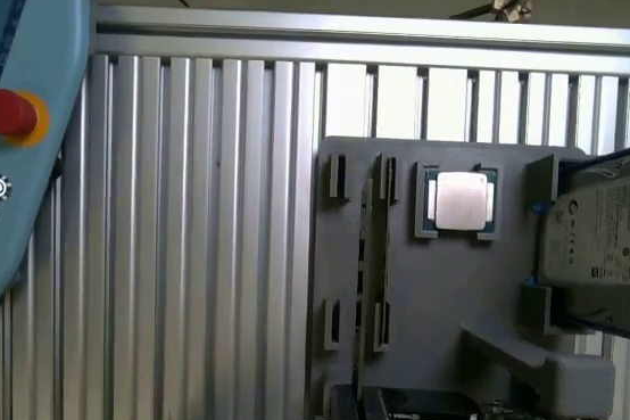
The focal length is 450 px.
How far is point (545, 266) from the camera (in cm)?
33.2
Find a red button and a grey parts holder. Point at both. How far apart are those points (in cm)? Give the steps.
Red button: at (7, 113), depth ≈ 28.3 cm
Grey parts holder: at (398, 286), depth ≈ 34.6 cm
Offset across the image ≈ 28.4 cm
Depth offset = 34.6 - 28.3 = 6.3 cm
Total distance = sqrt(offset across the image^2 + depth offset^2) = sqrt(28.4^2 + 6.3^2) = 29.1 cm
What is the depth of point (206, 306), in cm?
35.3
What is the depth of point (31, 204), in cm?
30.8
